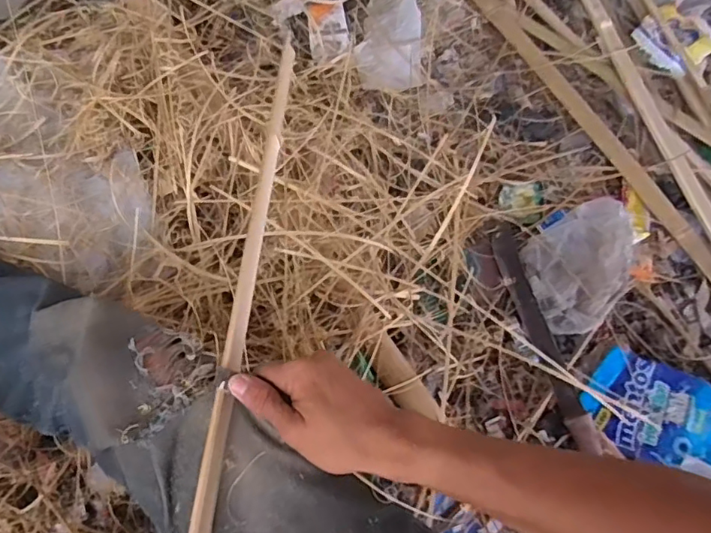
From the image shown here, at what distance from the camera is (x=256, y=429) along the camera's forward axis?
0.433 meters

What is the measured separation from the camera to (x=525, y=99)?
0.966m

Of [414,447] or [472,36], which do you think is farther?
[472,36]

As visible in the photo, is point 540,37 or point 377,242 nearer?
point 377,242

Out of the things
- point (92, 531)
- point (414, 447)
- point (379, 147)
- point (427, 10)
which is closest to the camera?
point (414, 447)

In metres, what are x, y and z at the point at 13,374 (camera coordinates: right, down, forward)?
(-0.309, 0.098, 0.456)

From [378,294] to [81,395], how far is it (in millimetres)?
381

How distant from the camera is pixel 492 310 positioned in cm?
81.2

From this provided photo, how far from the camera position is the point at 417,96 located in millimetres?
874

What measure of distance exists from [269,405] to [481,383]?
0.435 m

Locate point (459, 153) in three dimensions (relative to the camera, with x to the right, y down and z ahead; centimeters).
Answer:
(15.6, -17.6, 89.3)

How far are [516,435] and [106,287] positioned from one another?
0.555m

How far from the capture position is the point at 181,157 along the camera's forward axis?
657mm

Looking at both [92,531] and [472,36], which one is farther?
[472,36]

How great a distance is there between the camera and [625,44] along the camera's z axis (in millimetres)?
1006

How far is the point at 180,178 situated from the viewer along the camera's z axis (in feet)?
2.158

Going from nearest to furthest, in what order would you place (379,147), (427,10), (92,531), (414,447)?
(414,447)
(92,531)
(379,147)
(427,10)

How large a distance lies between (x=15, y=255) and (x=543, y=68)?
2.801 feet

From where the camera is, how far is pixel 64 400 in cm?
42.7

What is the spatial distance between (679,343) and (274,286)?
1.943 ft

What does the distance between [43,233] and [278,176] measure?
0.931 feet

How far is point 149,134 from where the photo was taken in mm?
645

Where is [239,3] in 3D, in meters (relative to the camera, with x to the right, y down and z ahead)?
(-0.187, -0.417, 0.855)
